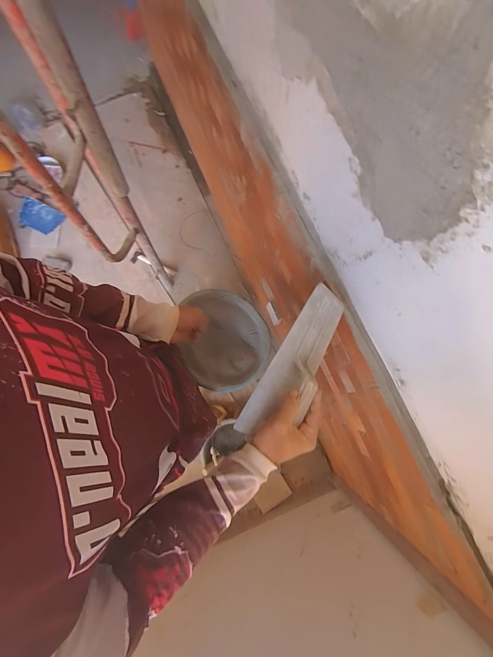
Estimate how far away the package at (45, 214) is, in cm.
154.3
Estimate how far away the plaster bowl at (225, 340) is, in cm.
79.8
